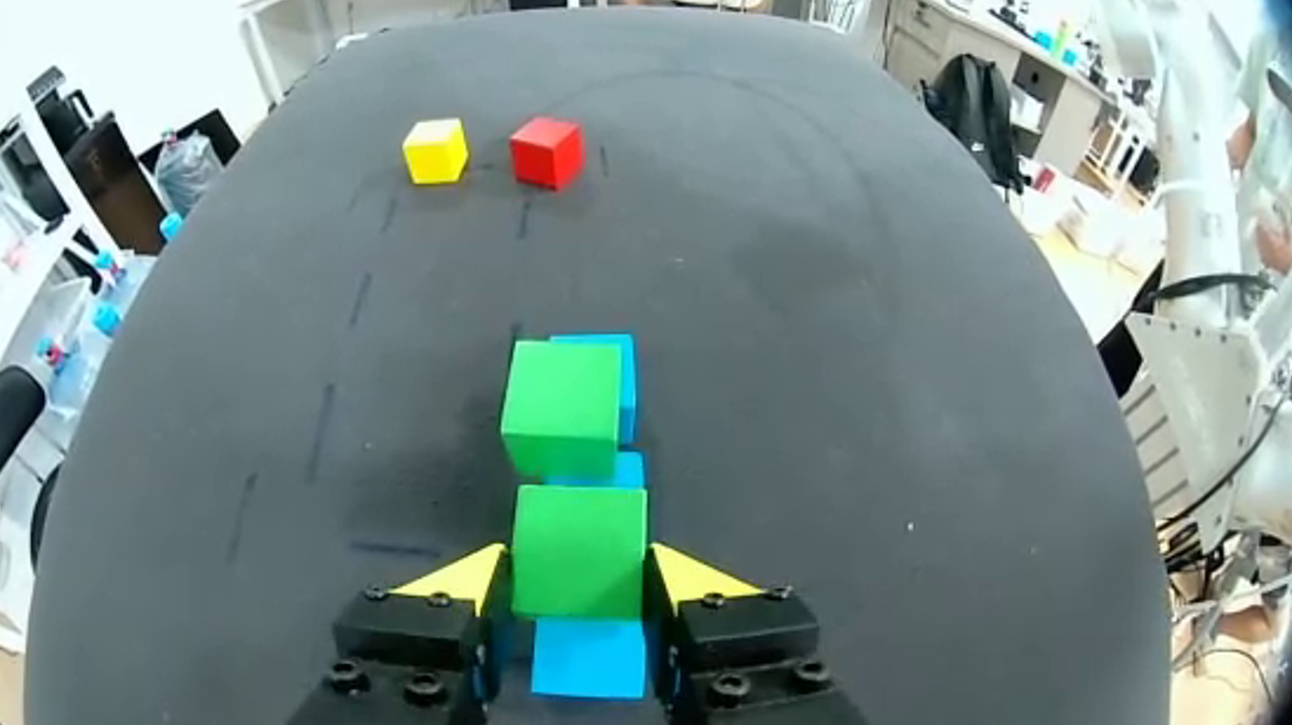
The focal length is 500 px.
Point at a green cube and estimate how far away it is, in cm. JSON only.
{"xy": [577, 544], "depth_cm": 10.4}
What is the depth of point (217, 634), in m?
0.140
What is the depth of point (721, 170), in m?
0.286
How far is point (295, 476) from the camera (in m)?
0.182
